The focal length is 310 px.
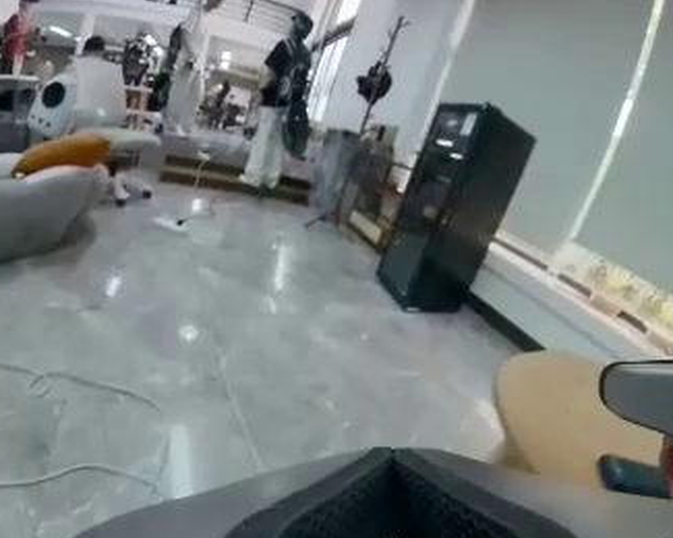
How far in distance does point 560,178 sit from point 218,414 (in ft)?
6.53

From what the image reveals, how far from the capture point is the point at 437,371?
3.673ft

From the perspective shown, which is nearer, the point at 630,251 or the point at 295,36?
the point at 630,251

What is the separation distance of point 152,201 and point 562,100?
2741mm

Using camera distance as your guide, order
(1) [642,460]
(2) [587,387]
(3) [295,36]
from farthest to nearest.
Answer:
(3) [295,36], (2) [587,387], (1) [642,460]

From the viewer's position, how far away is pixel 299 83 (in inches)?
99.92

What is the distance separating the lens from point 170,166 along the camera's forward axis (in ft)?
9.04

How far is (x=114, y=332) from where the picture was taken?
0.87 meters

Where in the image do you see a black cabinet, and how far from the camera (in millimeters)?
(448,203), 1355 millimeters

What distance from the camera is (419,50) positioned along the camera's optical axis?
2.58 metres

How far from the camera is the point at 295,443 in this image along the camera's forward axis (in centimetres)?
69.7

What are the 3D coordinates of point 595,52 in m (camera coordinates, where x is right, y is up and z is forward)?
(1.460, 1.336, 1.279)

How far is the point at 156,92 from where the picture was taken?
11.017 ft

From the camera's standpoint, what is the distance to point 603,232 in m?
1.27

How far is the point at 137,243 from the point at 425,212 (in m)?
1.41

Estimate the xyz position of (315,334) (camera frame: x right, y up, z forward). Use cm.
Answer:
(-8.0, -24.3, 116.0)

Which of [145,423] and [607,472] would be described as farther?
[145,423]

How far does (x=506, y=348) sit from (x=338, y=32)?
6355 millimetres
